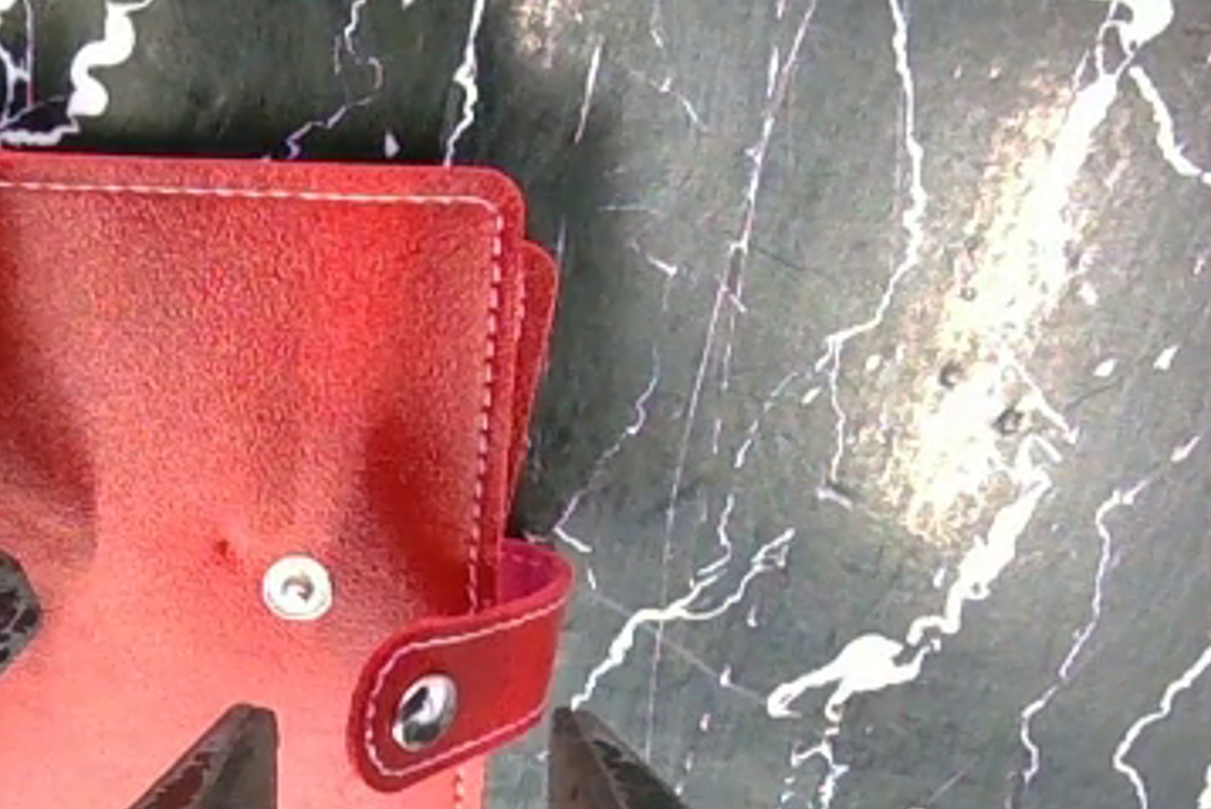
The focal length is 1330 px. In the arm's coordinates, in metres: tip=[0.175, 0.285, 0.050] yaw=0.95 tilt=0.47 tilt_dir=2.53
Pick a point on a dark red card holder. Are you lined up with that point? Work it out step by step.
Dark red card holder: pixel (228, 394)
Spot straight below the gripper: (417, 746)
Offset right in the picture ≈ -0.021 m
Offset up in the picture ≈ 0.035 m
Picture right, in the arm's axes = (cos(yaw), sin(yaw)) = (cos(0.95), sin(0.95)) = (0.582, 0.813)
Picture up, in the arm's axes = (-sin(yaw), cos(yaw)) = (-0.813, 0.582)
Move = offset right × picture right + offset up × picture up = -0.021 × (0.582, 0.813) + 0.035 × (-0.813, 0.582) = (-0.041, 0.003) m
Goal = tip + move = (0.175, 0.285) + (-0.041, 0.003) = (0.134, 0.288) m
Length of the move = √((-0.041)² + 0.003²) = 0.041 m
Lined up (within 0.02 m)? 0.041 ≥ 0.02, so no
